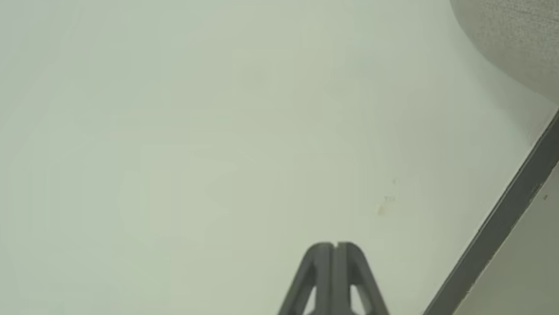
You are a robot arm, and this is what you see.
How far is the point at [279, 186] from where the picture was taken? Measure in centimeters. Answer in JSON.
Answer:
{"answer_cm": 63.7}
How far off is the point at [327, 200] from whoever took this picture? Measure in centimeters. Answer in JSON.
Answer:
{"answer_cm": 64.9}
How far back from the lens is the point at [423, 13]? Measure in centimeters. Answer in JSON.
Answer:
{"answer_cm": 55.1}
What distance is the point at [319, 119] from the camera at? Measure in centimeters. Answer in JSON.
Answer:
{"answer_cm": 59.9}
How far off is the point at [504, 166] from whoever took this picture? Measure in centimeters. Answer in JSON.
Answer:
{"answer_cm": 64.0}
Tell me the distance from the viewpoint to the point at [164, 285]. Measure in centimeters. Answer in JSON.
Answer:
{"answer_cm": 69.7}
